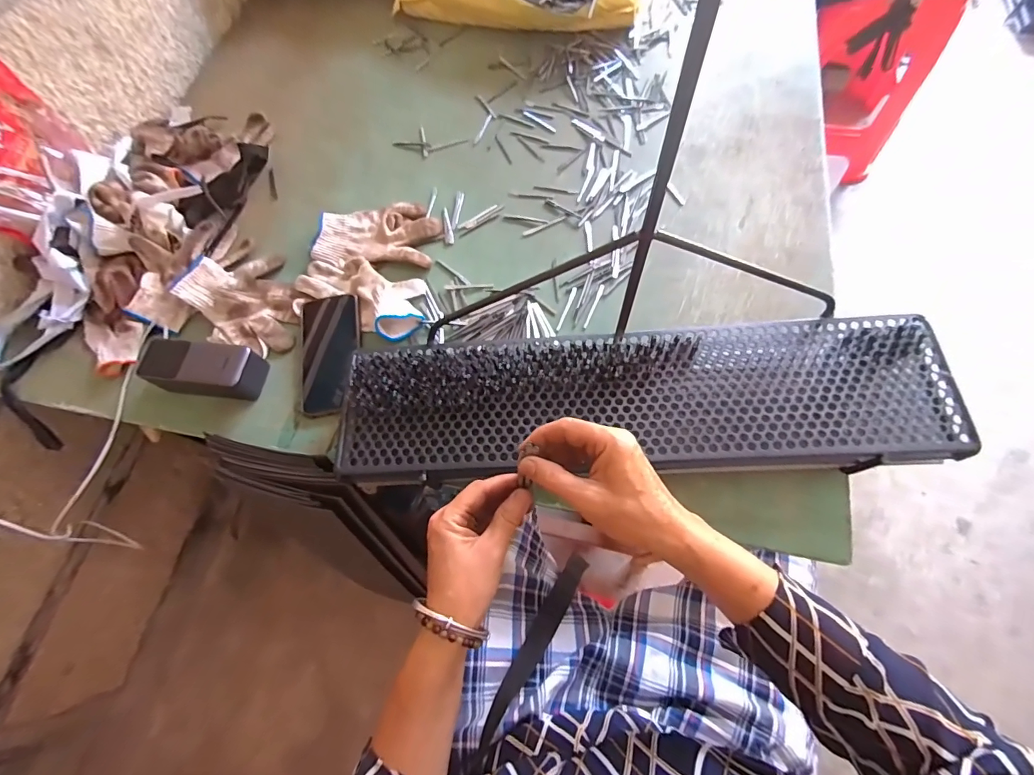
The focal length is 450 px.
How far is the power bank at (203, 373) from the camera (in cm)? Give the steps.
Endpoints: (139, 362), (267, 375)
True span ~ 15.6 cm
Span in the image = sqrt((267 - 139)**2 + (375 - 362)**2) = 129 px
Depth = focal length * true span / span in the image = 450 * 15.6 / 129 = 54.4 cm
